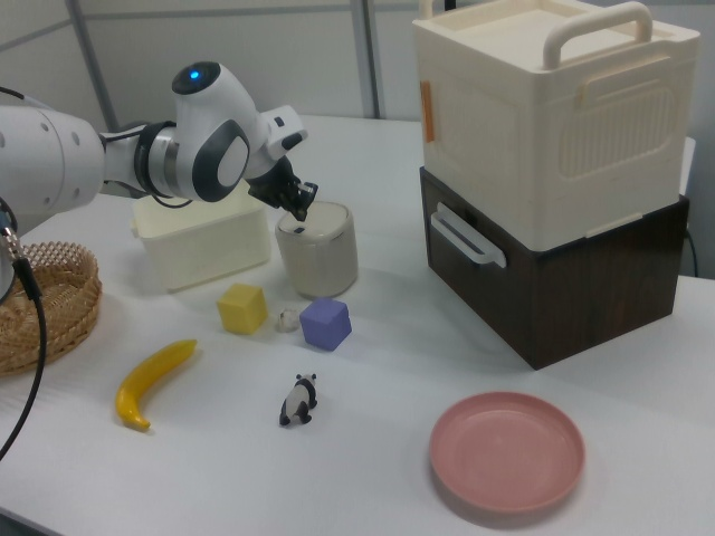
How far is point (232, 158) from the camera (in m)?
0.903
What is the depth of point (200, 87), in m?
0.873
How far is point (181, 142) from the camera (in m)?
0.882
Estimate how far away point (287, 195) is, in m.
1.100
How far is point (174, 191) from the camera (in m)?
0.908
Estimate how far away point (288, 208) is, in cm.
114.7
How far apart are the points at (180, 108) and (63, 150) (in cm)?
23.6
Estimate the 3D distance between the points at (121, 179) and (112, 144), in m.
0.054
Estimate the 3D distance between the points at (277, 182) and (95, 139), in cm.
36.8
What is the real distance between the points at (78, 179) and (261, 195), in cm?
46.7
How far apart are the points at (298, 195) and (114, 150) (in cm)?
33.6
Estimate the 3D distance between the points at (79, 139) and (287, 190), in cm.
43.4
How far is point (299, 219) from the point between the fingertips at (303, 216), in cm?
1.4
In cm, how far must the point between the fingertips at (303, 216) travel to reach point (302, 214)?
2.1
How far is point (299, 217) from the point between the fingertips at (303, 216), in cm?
2.1
